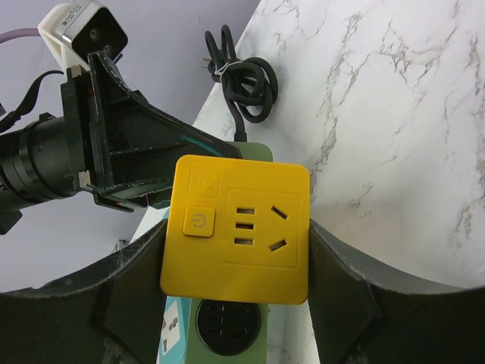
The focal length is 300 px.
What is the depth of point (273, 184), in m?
0.126
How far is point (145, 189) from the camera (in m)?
0.183
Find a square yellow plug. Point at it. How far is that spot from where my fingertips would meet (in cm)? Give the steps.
Where the fingertips would meet: pixel (237, 224), depth ≈ 14.9 cm
Square yellow plug: pixel (236, 243), depth ≈ 12.1 cm
Forward = object depth - fingertip depth = 12.1 - 14.9 = -2.8 cm
Right of the fingertips ≈ 0.0 cm
Down from the fingertips ≈ 0.4 cm
Total distance = sqrt(forward^2 + right^2 + down^2) = sqrt((-2.8)^2 + 0.0^2 + 0.4^2) = 2.8 cm
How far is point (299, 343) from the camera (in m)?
0.177
